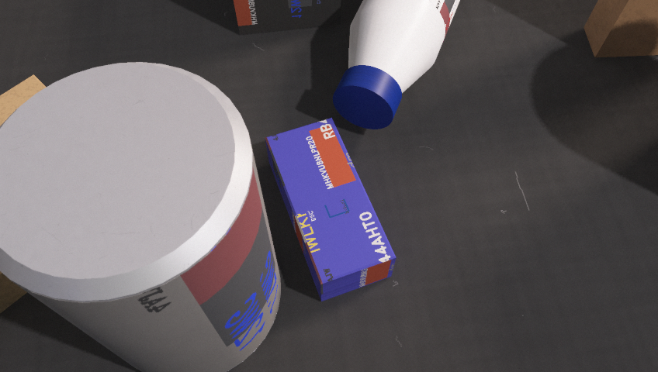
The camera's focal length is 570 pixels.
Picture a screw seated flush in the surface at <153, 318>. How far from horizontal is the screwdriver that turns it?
0 degrees.
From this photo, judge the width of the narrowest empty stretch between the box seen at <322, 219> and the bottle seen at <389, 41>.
0.4 in.
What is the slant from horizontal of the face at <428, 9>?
35 degrees.
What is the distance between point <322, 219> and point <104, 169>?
4.2 in.
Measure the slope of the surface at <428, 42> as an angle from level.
60 degrees.
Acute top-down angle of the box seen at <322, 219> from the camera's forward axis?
20 degrees.
